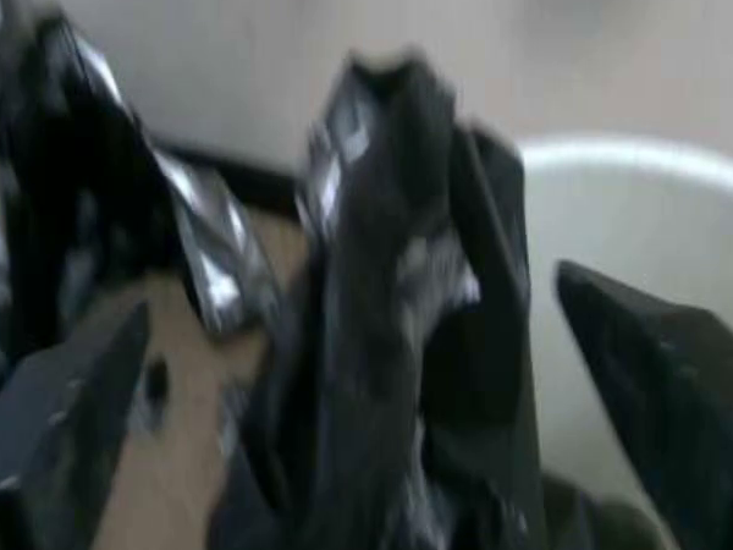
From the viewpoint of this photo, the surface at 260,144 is 62.1 centimeters away.
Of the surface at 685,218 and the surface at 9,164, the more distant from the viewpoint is the surface at 9,164.
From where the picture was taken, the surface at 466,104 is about 52.2 centimeters away.
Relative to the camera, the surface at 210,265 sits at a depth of 50.8 centimeters.
